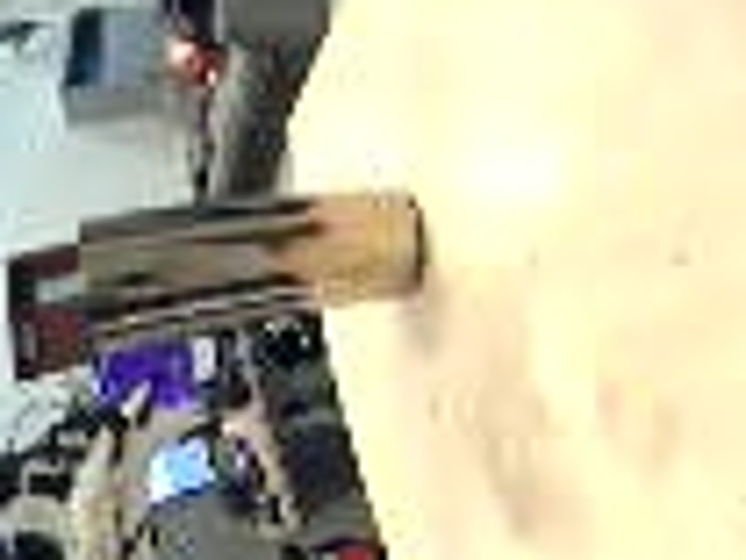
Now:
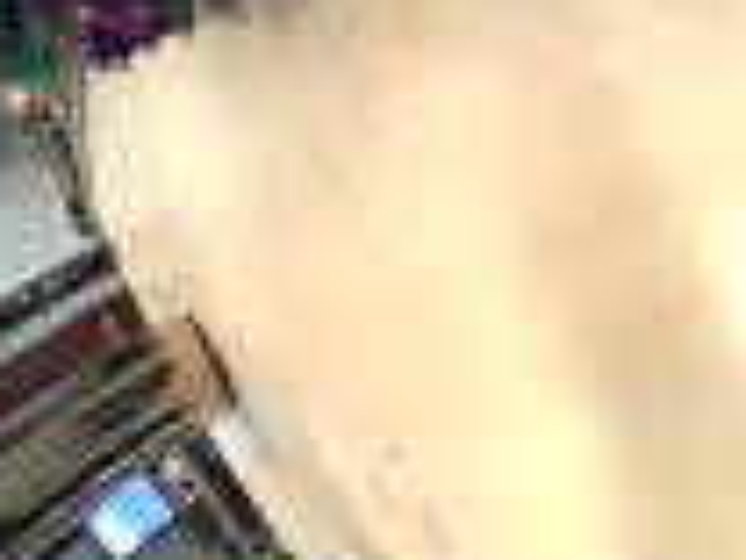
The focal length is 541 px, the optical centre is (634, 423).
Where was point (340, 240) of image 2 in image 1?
[722, 62]
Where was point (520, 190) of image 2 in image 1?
out of view
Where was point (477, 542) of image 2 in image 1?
[737, 355]
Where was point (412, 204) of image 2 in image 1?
out of view
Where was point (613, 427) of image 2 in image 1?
out of view
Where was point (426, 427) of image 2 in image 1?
[742, 223]
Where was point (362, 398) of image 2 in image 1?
[661, 213]
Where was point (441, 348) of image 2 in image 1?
out of view
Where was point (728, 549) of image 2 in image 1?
out of view
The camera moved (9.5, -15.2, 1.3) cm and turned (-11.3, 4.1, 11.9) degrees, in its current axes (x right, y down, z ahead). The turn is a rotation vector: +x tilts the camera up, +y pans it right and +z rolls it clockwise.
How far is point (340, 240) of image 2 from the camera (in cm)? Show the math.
In image 1: (722, 62)
Lens distortion: too large to triangulate
Estimated depth ≈ 17.9 cm
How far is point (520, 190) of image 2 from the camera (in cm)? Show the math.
In image 1: out of view, so can't triangulate
Estimated depth ≈ 12.3 cm
